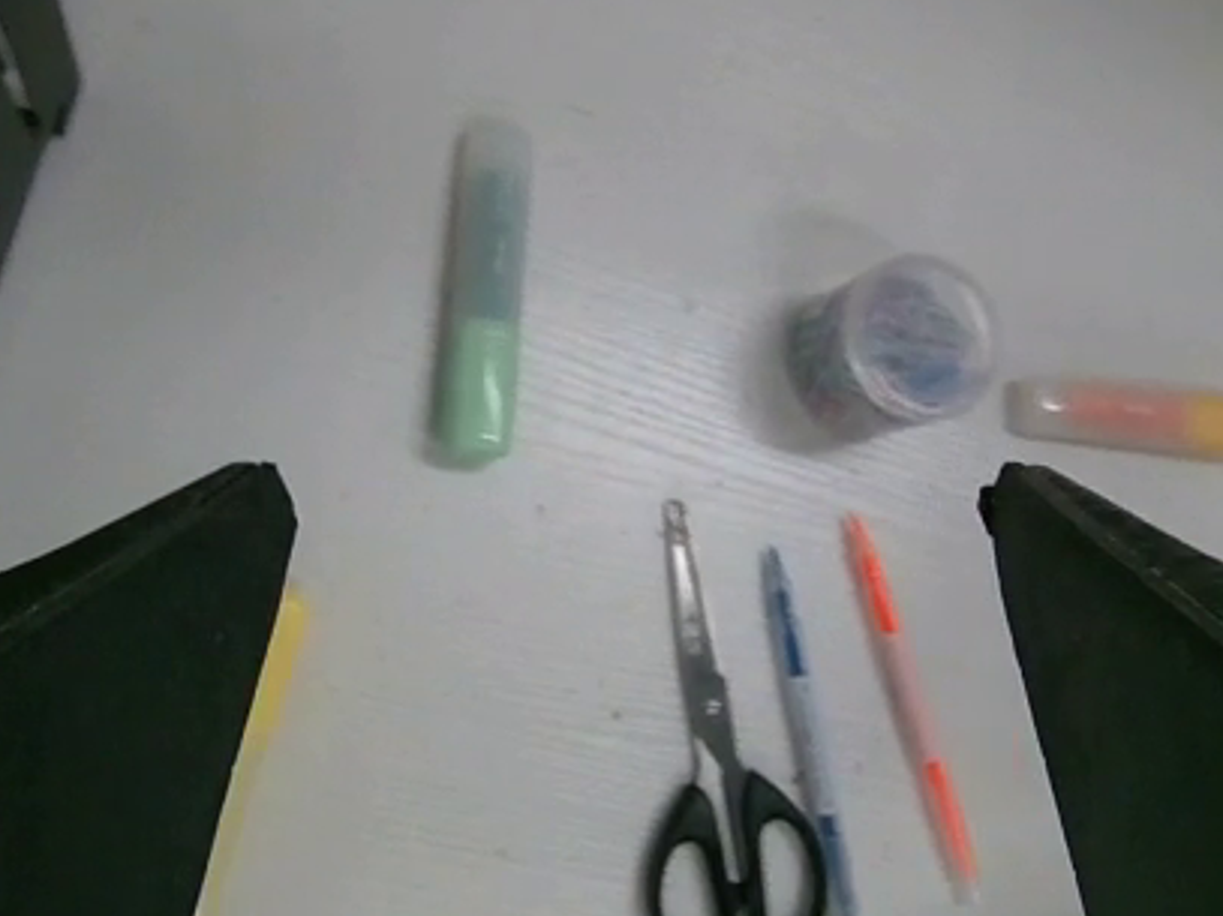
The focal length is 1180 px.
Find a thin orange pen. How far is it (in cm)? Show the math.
Pixel: (899, 674)
Endpoints: (848, 514), (972, 900)
Span in pixels = sqrt((972 - 848)^2 + (900 - 514)^2) = 405 px
Actual span ≈ 14.8 cm
Depth = focal length * actual span / span in pixels = 1180 * 14.8 / 405 = 43.1 cm
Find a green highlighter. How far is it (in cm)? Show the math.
Pixel: (491, 154)
Endpoints: (471, 465), (498, 120)
Span in pixels = sqrt((498 - 471)^2 + (465 - 120)^2) = 346 px
Actual span ≈ 12.3 cm
Depth = focal length * actual span / span in pixels = 1180 * 12.3 / 346 = 41.9 cm
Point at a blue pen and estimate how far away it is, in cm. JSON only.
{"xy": [800, 704], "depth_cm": 41.6}
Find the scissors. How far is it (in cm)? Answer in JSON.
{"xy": [746, 806], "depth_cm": 40.1}
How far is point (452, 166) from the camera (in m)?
0.41
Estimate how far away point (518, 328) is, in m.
0.40
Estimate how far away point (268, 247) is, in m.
0.39
